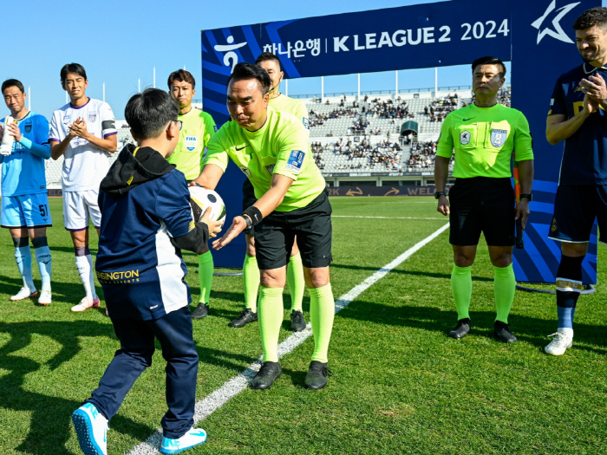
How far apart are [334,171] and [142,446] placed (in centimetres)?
5043

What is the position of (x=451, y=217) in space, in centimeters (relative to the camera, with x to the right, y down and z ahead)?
(127, -9, 427)

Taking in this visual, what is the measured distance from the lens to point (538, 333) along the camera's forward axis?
4.26 meters

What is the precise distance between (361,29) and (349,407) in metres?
5.35

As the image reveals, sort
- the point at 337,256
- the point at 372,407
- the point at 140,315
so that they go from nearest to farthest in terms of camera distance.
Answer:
the point at 140,315, the point at 372,407, the point at 337,256

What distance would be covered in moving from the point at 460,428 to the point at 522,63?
5113 mm

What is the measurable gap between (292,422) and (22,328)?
3.11m

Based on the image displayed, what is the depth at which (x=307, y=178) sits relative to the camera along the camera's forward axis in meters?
3.28

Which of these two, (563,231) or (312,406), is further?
(563,231)

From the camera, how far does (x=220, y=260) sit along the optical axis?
7.61 metres

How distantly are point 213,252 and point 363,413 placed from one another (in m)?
5.18

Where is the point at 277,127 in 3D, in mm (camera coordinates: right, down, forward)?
(-160, -624, 3100)

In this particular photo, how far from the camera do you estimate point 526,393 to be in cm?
299

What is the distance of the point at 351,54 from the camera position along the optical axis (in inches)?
266

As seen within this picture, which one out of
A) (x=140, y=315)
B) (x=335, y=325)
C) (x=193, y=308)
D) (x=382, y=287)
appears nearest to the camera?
(x=140, y=315)

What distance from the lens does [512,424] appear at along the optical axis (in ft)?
8.53

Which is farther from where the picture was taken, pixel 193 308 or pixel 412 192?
pixel 412 192

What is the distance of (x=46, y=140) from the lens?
558 centimetres

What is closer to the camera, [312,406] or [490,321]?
[312,406]

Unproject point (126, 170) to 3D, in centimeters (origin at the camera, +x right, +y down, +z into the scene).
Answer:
(-77, -25, 215)

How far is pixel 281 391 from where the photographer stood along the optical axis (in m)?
3.07

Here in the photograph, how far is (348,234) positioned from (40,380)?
32.8ft

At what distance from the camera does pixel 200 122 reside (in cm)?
519
